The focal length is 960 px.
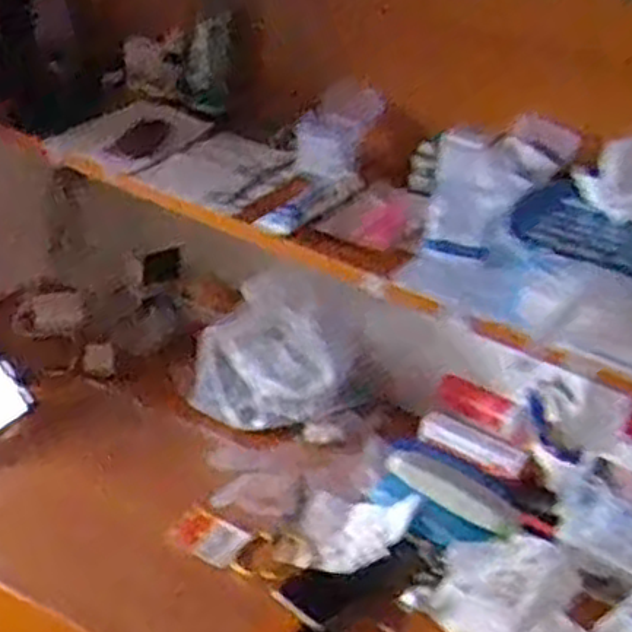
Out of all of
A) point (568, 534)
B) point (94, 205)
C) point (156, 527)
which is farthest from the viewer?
point (94, 205)

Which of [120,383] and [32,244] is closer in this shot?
[120,383]

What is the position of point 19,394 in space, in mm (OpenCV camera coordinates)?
(-377, 100, 1199)

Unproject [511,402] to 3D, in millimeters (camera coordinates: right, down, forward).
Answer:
(232, 103, 1147)

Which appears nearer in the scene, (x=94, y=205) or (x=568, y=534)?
(x=568, y=534)

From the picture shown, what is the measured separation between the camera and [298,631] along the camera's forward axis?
964 millimetres

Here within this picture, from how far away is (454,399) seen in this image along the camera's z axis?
120.2 cm

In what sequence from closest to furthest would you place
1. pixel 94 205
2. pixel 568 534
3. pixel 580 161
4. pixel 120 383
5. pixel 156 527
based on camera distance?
pixel 580 161 < pixel 568 534 < pixel 156 527 < pixel 120 383 < pixel 94 205

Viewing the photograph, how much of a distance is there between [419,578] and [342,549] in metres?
0.092

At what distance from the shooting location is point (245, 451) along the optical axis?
1175 millimetres

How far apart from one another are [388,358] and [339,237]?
32.3cm

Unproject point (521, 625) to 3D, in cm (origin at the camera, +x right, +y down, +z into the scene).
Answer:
(20.1, 30.3, 93.5)

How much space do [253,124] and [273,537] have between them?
0.542m

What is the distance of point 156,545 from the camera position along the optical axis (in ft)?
3.558

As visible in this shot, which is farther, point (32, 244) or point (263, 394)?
point (32, 244)

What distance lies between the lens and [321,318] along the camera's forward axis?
1129 mm

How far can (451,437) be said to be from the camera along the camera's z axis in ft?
3.788

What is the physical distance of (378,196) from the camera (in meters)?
0.988

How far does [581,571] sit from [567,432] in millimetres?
160

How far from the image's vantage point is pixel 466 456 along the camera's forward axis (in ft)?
3.757

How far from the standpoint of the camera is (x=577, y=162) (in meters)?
0.894

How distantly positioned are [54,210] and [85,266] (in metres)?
0.097

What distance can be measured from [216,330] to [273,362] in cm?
9.0
